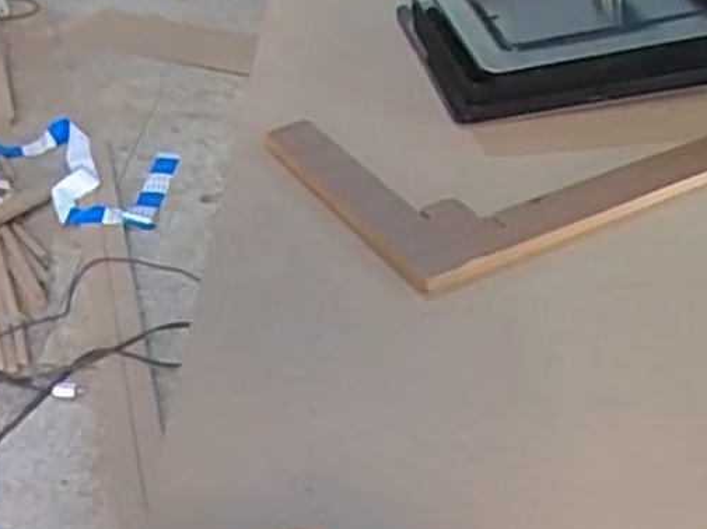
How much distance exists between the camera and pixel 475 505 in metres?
0.35

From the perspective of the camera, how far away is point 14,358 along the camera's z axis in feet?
6.86

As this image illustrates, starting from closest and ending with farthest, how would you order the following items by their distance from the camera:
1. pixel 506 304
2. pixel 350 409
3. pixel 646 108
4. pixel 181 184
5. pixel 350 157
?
pixel 350 409 → pixel 506 304 → pixel 350 157 → pixel 646 108 → pixel 181 184

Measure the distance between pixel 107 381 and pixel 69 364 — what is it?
0.417 ft

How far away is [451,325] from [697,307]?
0.12m

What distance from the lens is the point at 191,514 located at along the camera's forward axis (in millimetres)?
347

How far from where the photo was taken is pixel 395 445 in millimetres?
372

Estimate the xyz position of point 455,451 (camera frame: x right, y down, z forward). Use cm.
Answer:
(4.2, 7.7, 36.9)

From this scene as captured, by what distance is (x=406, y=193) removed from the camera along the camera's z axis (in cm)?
50.6

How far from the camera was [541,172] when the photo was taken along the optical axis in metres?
0.53

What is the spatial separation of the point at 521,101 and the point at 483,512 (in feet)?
1.04

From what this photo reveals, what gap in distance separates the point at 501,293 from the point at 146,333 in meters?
1.78

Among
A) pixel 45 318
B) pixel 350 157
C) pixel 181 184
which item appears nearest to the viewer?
pixel 350 157

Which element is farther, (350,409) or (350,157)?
(350,157)

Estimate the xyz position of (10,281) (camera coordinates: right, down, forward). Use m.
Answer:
(-0.851, 0.045, 2.302)

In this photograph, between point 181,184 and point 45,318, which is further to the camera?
point 181,184

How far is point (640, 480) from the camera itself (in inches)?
13.80

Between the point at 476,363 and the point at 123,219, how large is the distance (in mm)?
2262

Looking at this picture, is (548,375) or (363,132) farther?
(363,132)

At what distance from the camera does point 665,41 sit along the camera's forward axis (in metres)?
0.57

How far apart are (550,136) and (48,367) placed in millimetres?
1740

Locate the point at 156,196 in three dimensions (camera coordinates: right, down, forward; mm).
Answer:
(-577, -197, 2709)

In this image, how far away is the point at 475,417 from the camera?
1.256ft
